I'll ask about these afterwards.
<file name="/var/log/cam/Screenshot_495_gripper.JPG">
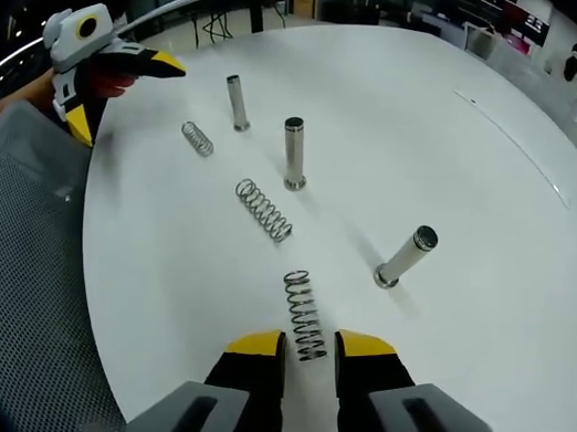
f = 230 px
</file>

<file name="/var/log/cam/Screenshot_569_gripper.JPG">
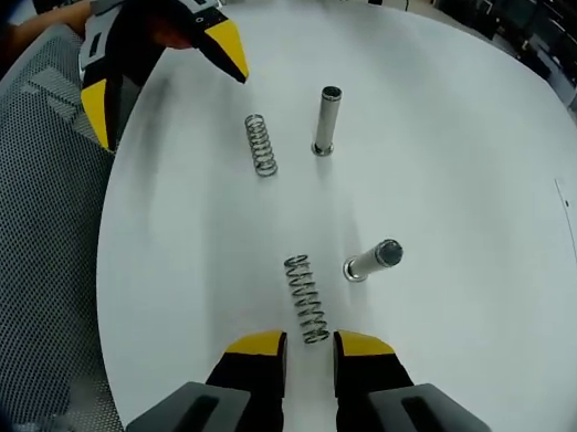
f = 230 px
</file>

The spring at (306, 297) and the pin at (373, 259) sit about six centimetres from each other.
